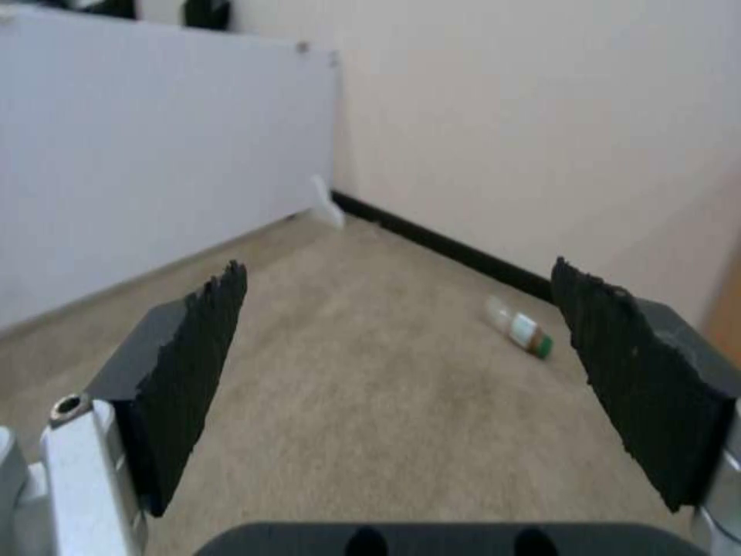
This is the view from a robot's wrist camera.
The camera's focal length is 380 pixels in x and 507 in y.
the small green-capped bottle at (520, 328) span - 0.19 m
